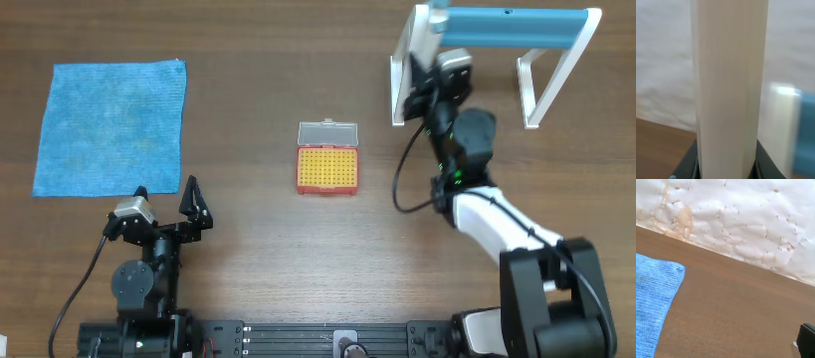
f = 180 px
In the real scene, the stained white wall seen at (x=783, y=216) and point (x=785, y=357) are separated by 41.6 cm, point to point.
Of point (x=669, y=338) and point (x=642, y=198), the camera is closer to point (x=669, y=338).
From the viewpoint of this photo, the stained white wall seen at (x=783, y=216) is 57.5 cm away.
